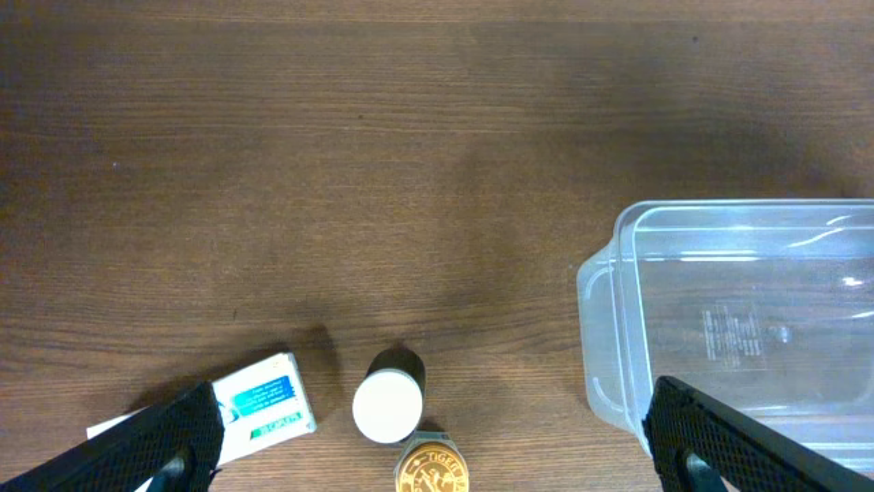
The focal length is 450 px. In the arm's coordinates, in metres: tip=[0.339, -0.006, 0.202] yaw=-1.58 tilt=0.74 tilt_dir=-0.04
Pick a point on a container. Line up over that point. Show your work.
Container: at (727, 284)
Where the gripper would land: (427, 388)
Gap right in the image ≈ 0.222 m
Gap up in the image ≈ 0.071 m
Image right, in the arm's axes = (cos(yaw), sin(yaw)) = (cos(-1.58), sin(-1.58)) = (-0.009, -1.000)
Image up, in the arm's axes = (-sin(yaw), cos(yaw)) = (1.000, -0.009)
Move = gap right × image right + gap up × image up = 0.222 × (-0.009, -1.000) + 0.071 × (1.000, -0.009) = (0.069, -0.223) m
Target = tip + move = (0.339, -0.006) + (0.069, -0.223) = (0.408, -0.229) m
Length of the move = √(0.069² + (-0.223)²) = 0.233 m
Lined up before moving (within 0.02 m)? 0.233 ≥ 0.02, so no
